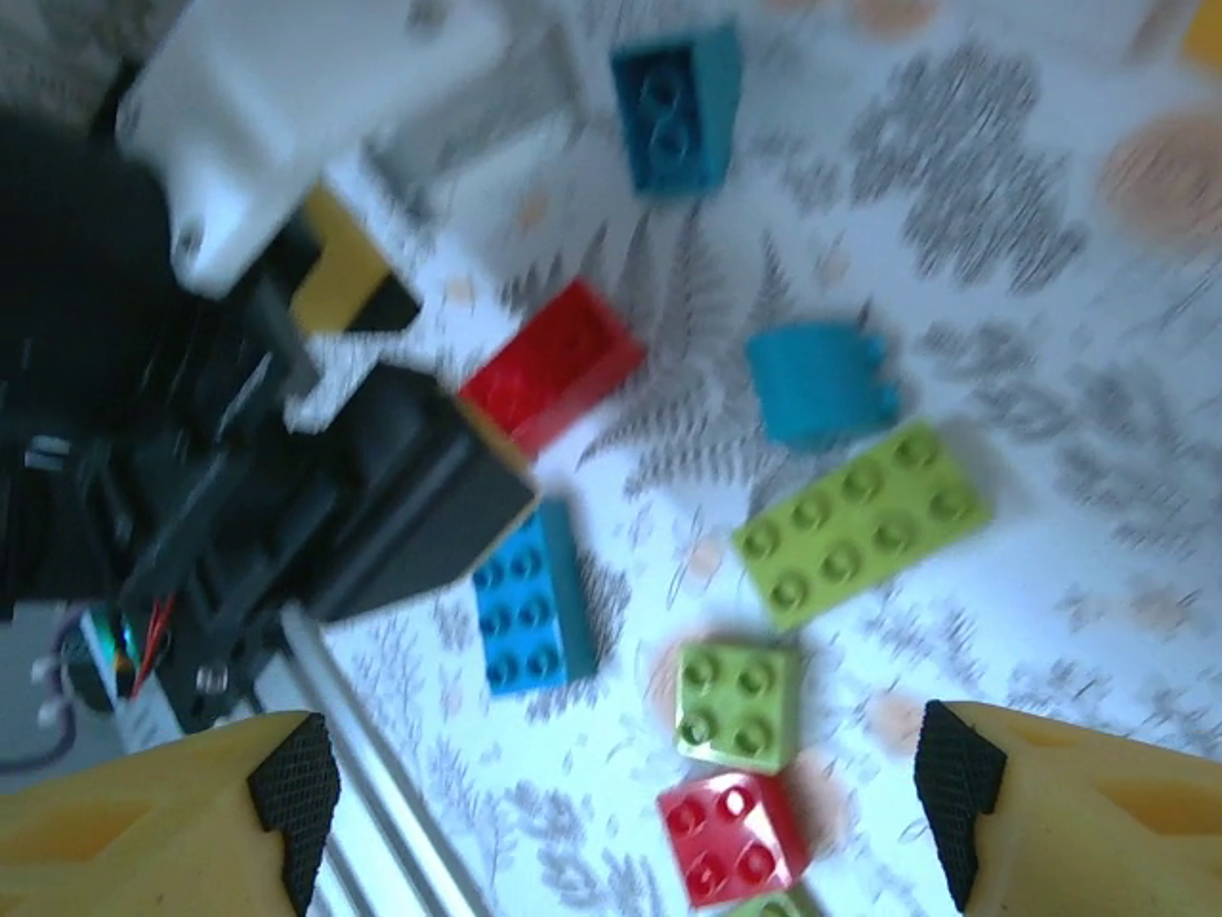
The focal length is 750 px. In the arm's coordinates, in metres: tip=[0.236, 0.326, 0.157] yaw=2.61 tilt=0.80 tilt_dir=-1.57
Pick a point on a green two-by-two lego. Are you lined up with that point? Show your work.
Green two-by-two lego: pixel (737, 702)
Going straight down, the gripper lands at: (850, 676)
Gap right in the image ≈ -0.028 m
Gap up in the image ≈ -0.006 m
Image right, in the arm's axes = (cos(yaw), sin(yaw)) = (cos(2.61), sin(2.61)) = (-0.862, 0.507)
Image up, in the arm's axes = (-sin(yaw), cos(yaw)) = (-0.507, -0.862)
Move = gap right * image right + gap up * image up = -0.028 * (-0.862, 0.507) + (-0.006) * (-0.507, -0.862) = (0.027, -0.009) m
Target = tip + move = (0.236, 0.326) + (0.027, -0.009) = (0.263, 0.317) m
Distance to move = sqrt(0.027^2 + (-0.009)^2) = 0.028 m
Lined up (within 0.02 m)? 0.028 >= 0.02, so no
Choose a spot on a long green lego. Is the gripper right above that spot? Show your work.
Long green lego: pixel (863, 522)
Going straight down, the gripper lands at: (850, 676)
Gap right in the image ≈ 0.012 m
Gap up in the image ≈ 0.042 m
Image right, in the arm's axes = (cos(yaw), sin(yaw)) = (cos(2.61), sin(2.61)) = (-0.862, 0.507)
Image up, in the arm's axes = (-sin(yaw), cos(yaw)) = (-0.507, -0.862)
Move = gap right * image right + gap up * image up = 0.012 * (-0.862, 0.507) + 0.042 * (-0.507, -0.862) = (-0.032, -0.030) m
Target = tip + move = (0.236, 0.326) + (-0.032, -0.030) = (0.204, 0.296) m
Distance to move = sqrt((-0.032)^2 + (-0.030)^2) = 0.044 m
Lined up (within 0.02 m)? 0.044 >= 0.02, so no
